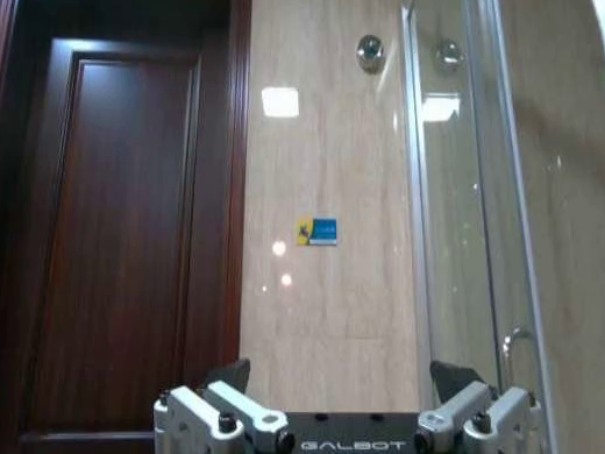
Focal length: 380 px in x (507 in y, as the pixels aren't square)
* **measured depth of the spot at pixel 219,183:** 47.7 inches
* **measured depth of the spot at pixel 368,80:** 47.1 inches
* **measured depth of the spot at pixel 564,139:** 49.0 inches
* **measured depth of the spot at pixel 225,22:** 51.8 inches
